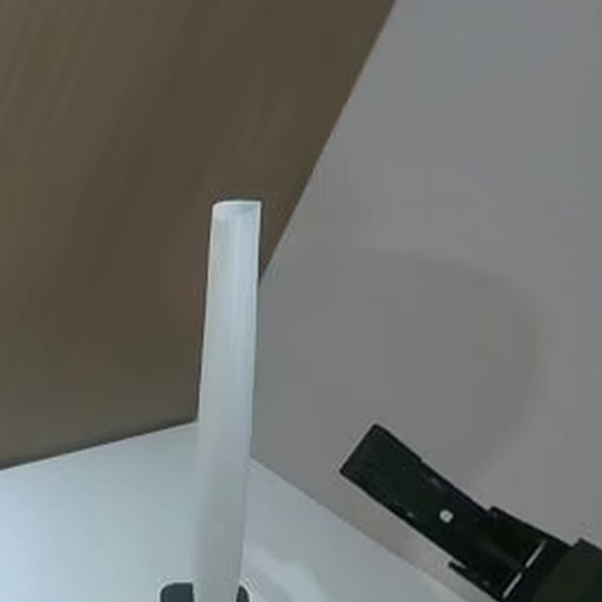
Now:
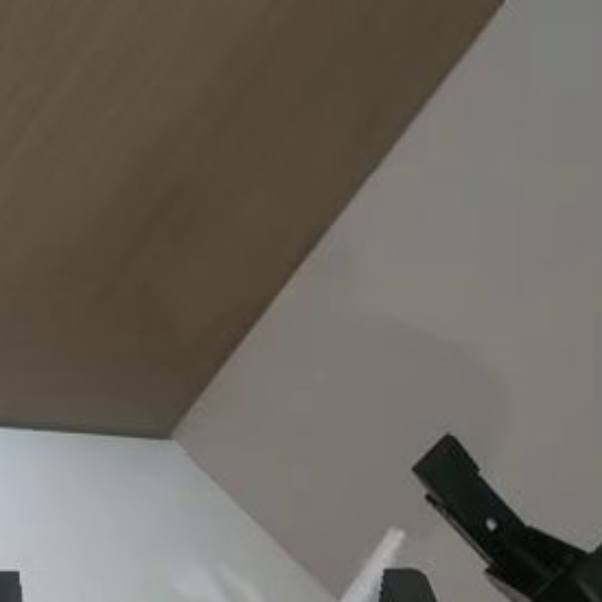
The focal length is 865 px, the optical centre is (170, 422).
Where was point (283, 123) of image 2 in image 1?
[238, 75]
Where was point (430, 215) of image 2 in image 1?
[425, 129]
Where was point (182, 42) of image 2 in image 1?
[95, 26]
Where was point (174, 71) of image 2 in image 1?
[94, 59]
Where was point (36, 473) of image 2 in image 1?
[52, 507]
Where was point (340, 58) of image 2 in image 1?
out of view
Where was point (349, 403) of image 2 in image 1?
[375, 349]
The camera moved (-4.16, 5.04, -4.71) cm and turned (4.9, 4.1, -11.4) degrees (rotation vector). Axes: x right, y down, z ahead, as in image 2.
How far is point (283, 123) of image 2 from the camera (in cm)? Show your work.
Same point in image 1: (238, 75)
Lens distortion: small
Without the rotation = (238, 75) rotated by (-4.9, -4.1, 11.4) degrees = (233, 173)
Shift in x = 233 - 283 = -50 px
Pixels from centre = 233 - 170 = 63 px
Depth = (focal length × move right - pixels from centre × move ahead) / shift = (865 × (-4.16) - 63 × (-4.71)) / (-50) = (-3598.4 - (-296.73)) / (-50) = -3301.67 / (-50) = 66.0 cm
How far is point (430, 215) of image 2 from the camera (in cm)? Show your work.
Same point in image 1: (425, 129)
Lens distortion: small
Without the rotation = (425, 129) rotated by (-4.9, -4.1, 11.4) degrees = (398, 261)
Shift in y = 261 - 215 = 46 px
Pixels from centre = 261 - 422 = -161 px
Depth = (focal length × move down - pixels from centre × move ahead) / shift = (865 × 5.04 - (-161) × (-4.71)) / 46 = (4359.6 - 758.31) / 46 = 3601.29 / 46 = 78.3 cm
